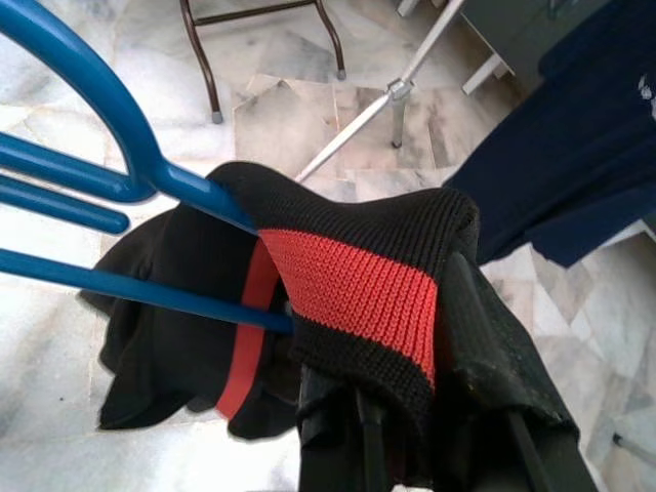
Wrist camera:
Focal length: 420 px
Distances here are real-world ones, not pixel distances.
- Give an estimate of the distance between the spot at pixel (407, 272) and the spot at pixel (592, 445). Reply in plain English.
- Just about 56.0 inches.
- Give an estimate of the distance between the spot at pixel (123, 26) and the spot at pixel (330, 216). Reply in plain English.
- Just about 49.6 inches.
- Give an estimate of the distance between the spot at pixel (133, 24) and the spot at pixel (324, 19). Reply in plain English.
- Just about 20.9 inches.
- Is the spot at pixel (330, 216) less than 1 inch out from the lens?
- no
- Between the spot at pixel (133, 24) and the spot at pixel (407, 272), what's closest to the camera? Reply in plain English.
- Looks like the spot at pixel (407, 272).
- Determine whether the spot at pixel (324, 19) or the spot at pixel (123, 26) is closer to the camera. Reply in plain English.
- That's the spot at pixel (123, 26).
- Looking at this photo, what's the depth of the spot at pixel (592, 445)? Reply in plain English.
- Estimated at 45.5 inches.
